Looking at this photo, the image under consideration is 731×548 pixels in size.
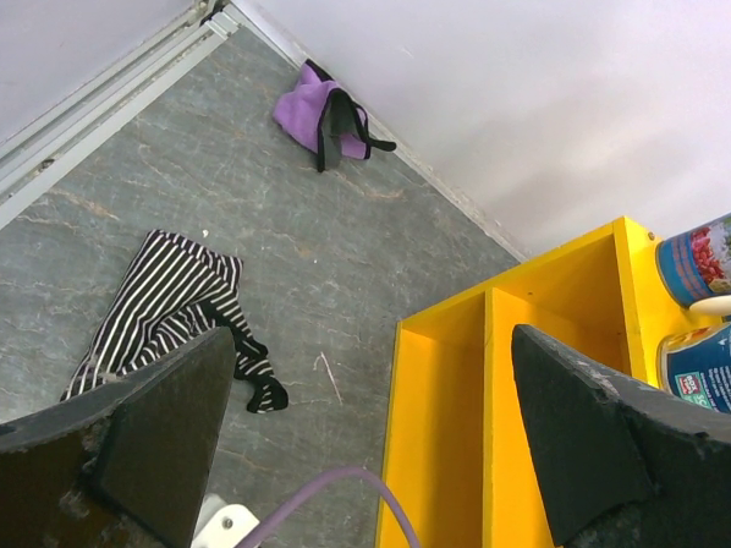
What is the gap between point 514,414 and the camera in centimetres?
46.6

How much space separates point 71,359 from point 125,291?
80 millimetres

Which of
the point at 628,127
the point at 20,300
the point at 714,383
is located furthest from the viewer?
the point at 628,127

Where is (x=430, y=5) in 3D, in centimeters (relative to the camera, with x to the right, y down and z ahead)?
(8.5, -34.9, 61.5)

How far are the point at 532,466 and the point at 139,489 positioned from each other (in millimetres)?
440

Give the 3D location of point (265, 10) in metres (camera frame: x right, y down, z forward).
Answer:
(-0.150, -0.398, 0.720)

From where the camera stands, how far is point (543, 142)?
0.687 metres

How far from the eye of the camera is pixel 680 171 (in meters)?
0.638

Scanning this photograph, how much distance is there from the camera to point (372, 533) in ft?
1.800

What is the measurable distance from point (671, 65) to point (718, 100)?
74 millimetres

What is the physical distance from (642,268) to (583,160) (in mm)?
347

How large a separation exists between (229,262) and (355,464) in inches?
11.05

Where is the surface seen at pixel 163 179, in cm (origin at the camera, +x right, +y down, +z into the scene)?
(-24.0, -11.2, 57.0)

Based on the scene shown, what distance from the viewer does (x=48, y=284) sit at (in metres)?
0.470

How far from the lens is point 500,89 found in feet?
2.153

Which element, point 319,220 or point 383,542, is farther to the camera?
point 319,220

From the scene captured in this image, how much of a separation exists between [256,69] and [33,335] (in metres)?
0.463

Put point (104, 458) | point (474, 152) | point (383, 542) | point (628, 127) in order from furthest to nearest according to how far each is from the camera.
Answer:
point (474, 152)
point (628, 127)
point (383, 542)
point (104, 458)

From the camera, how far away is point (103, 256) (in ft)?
1.657

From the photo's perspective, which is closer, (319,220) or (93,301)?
(93,301)

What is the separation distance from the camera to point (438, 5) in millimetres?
612

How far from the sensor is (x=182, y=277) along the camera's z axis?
505 mm

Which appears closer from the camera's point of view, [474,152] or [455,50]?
[455,50]
